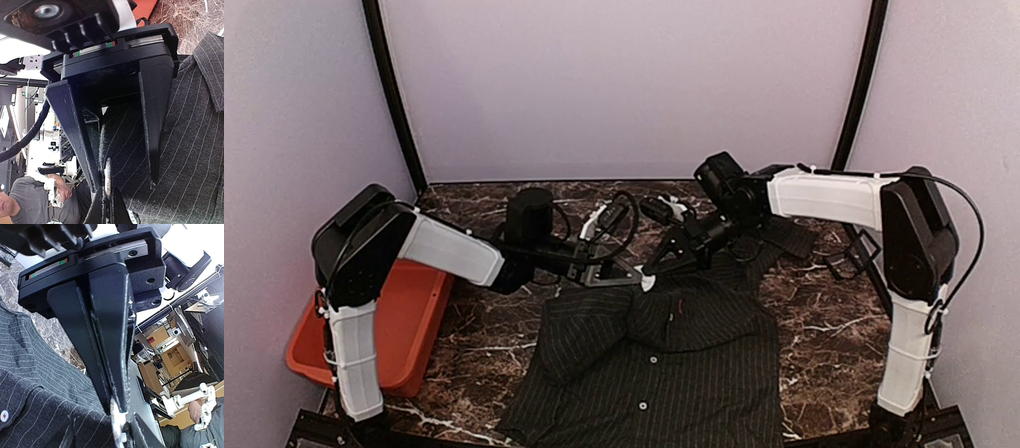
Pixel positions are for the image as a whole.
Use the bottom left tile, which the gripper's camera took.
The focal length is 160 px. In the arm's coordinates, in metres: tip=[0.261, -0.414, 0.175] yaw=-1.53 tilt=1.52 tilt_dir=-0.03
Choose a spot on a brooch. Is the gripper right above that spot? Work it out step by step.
Brooch: pixel (119, 427)
Going straight down, the gripper lands at: (103, 421)
Error right in the picture ≈ -0.005 m (as if seen from straight overhead; perspective puts the point's pixel right of the landing spot)
Error up in the picture ≈ -0.013 m
Picture right, in the arm's axes = (cos(yaw), sin(yaw)) = (cos(-1.53), sin(-1.53)) = (0.041, -0.999)
Picture up, in the arm's axes = (-sin(yaw), cos(yaw)) = (0.999, 0.041)
Move = error right × picture right + error up × picture up = -0.005 × (0.041, -0.999) + (-0.013) × (0.999, 0.041) = (-0.013, 0.004) m
New position = tip + move = (0.261, -0.414) + (-0.013, 0.004) = (0.248, -0.410) m
Length of the move = √((-0.013)² + 0.004²) = 0.014 m
Lined up (within 0.02 m)? 0.014 < 0.02, so yes
